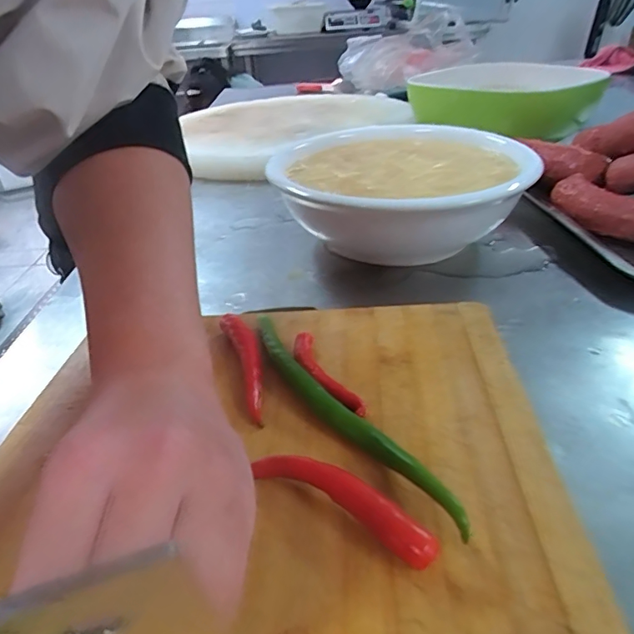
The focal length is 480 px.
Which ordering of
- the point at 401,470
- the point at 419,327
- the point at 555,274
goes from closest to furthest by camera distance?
the point at 401,470 < the point at 419,327 < the point at 555,274

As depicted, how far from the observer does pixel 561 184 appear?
474mm

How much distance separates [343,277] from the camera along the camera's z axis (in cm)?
43.4

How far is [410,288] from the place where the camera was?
414 millimetres

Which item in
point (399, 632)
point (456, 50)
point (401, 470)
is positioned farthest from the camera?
point (456, 50)

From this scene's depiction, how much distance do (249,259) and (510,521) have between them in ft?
1.123

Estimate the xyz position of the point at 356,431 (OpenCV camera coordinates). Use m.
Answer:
(0.019, 0.055, 0.230)

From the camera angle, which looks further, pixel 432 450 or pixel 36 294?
pixel 36 294

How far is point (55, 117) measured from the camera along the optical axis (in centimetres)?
24.4

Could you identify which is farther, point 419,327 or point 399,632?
point 419,327

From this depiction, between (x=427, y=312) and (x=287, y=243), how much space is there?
214 mm

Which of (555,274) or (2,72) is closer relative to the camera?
(2,72)

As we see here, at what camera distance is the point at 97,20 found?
0.245 meters

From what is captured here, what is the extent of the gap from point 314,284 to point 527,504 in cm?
26.4

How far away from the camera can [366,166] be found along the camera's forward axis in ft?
1.516

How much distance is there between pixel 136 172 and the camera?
0.275 metres

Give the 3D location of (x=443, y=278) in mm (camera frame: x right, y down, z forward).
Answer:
(109, -34, 414)

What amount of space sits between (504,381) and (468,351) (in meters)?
0.031

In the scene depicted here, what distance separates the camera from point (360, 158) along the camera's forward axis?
0.493 metres

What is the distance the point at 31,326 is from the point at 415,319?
7.684 ft

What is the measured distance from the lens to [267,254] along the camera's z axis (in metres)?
0.478

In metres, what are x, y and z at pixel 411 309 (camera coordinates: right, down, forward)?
(0.064, -0.005, 0.323)

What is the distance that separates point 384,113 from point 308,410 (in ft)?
2.475
